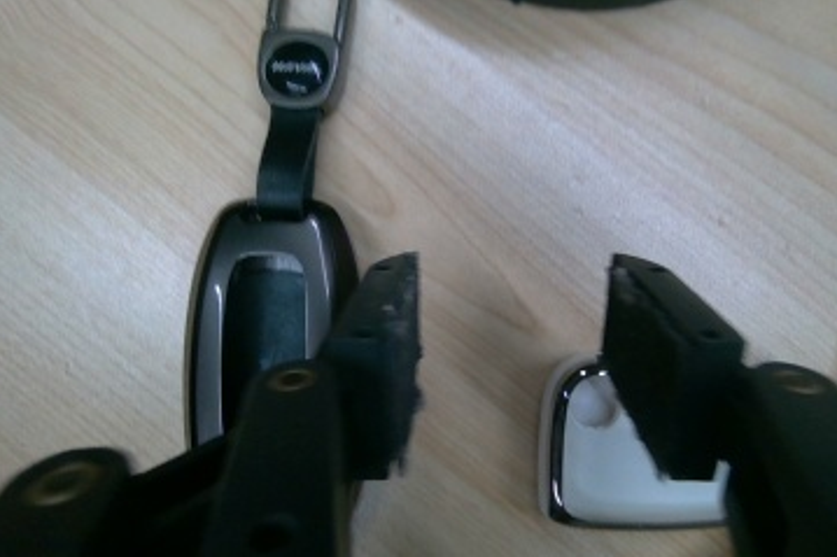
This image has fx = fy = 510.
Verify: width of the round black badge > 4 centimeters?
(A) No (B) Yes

A

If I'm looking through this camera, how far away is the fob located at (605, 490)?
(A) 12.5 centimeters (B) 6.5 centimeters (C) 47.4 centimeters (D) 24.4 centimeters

A

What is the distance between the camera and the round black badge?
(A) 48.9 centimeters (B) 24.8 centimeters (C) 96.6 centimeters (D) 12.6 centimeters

D

